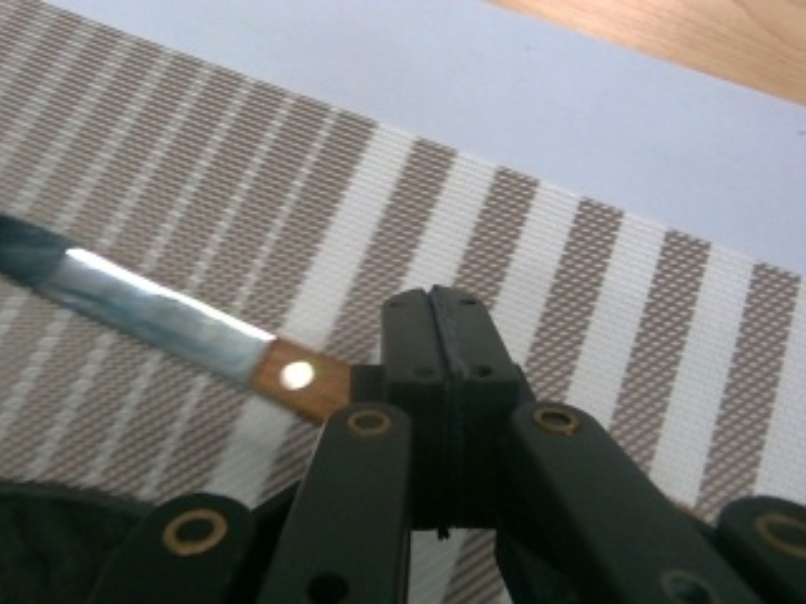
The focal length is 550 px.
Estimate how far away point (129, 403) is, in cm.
12.6
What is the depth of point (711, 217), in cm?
13.8
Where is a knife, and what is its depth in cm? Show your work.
Position in the image: (157, 313)
Opposite edges: (105, 327), (131, 272)
Size in the image = sqrt((131 - 105)^2 + (327 - 272)^2) = 61 px
Physical size ≈ 1.4 cm
Depth = focal length * physical size / size in the image = 550 * 1.4 / 61 = 12.6 cm
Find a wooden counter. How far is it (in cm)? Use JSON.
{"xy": [774, 49], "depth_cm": 15.9}
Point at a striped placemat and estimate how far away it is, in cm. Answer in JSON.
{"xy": [623, 290], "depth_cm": 13.3}
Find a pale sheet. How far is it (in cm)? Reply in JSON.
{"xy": [600, 86], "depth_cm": 14.9}
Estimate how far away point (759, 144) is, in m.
0.144
